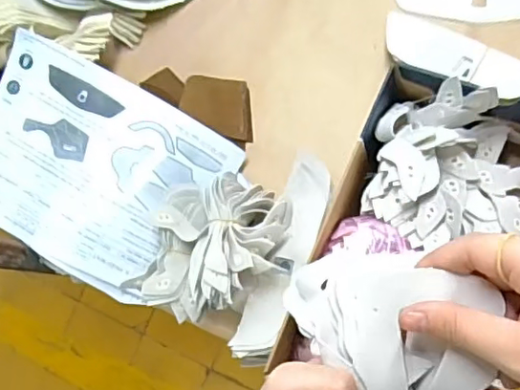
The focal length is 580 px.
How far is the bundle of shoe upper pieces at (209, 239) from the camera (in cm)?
62.3
